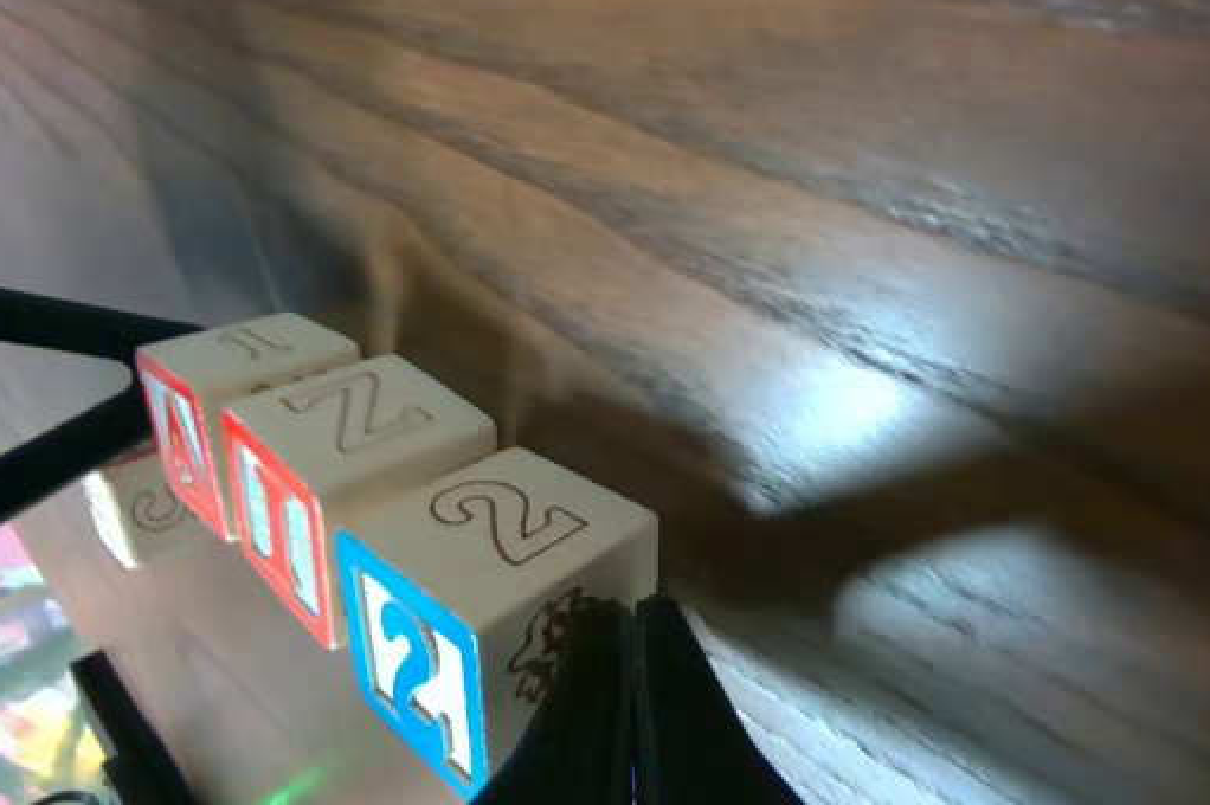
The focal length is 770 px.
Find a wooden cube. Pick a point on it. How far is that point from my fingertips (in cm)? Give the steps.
Where the fingertips would meet: at (621, 657), depth ≈ 9.5 cm
Wooden cube: at (207, 368), depth ≈ 12.8 cm
Ahead = object depth - fingertip depth = 12.8 - 9.5 = 3.3 cm
Right of the fingertips ≈ -6.9 cm
Down from the fingertips ≈ -3.6 cm
Total distance = √(ahead² + right² + down²) = √(3.3² + (-6.9)² + (-3.6)²) = 8.5 cm
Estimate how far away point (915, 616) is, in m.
0.078
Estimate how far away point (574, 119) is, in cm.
9.1
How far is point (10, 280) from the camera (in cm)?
36.7
